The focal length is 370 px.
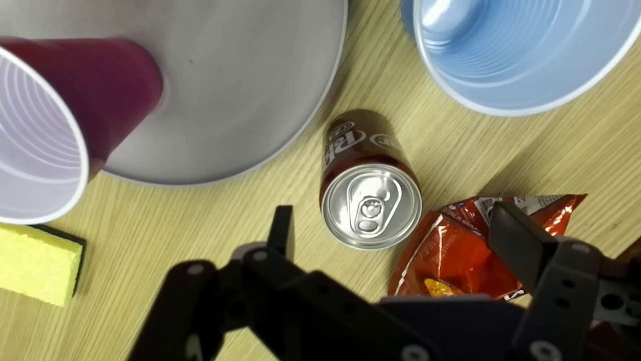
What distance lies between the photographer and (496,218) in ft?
0.513

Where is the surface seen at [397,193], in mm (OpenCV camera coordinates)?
(40, 7, 197)

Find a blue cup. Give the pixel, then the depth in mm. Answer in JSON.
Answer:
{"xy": [521, 55], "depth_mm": 200}

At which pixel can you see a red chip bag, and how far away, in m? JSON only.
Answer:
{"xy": [460, 250], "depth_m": 0.273}

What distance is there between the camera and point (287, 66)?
26.7 centimetres

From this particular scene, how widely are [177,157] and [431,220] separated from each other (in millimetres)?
208

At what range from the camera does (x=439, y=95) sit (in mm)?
277

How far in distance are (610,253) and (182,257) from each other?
392 mm

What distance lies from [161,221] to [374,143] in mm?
218

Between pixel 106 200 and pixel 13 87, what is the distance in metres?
0.138

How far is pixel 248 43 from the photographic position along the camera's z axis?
0.261 metres

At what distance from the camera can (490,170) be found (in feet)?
0.988

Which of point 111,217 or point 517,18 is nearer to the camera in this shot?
point 517,18

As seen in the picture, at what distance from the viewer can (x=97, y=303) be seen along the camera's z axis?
371mm

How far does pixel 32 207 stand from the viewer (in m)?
0.188

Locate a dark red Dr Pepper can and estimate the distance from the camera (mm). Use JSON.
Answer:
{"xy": [370, 207], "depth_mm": 199}

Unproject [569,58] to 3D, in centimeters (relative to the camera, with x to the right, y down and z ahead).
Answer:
(11.5, -5.7, 17.2)

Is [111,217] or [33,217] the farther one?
[111,217]

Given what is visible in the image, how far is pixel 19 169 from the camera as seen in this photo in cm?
19.7

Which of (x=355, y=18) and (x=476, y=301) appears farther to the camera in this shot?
(x=355, y=18)
